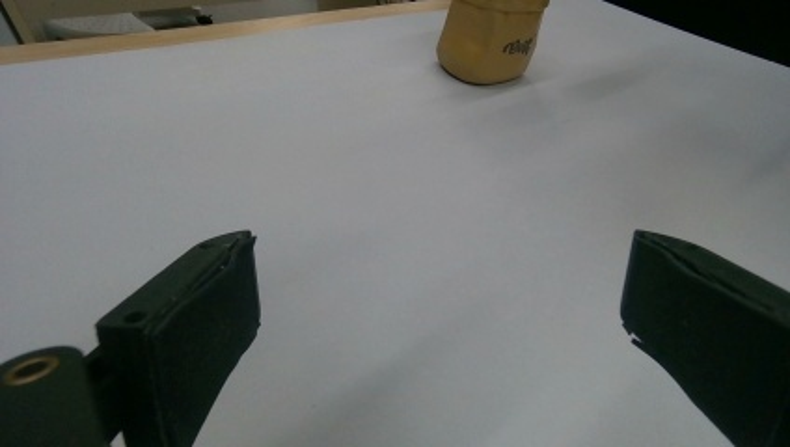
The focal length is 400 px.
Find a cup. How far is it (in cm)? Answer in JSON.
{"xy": [489, 32], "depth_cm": 31.3}
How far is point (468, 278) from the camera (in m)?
0.190
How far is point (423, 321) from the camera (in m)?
0.170
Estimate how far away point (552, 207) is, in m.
0.235
